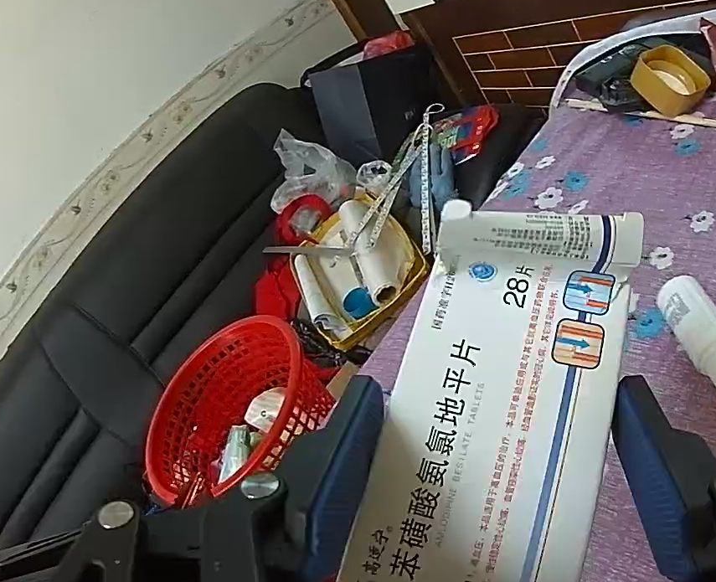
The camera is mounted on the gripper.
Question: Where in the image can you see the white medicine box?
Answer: (491, 463)

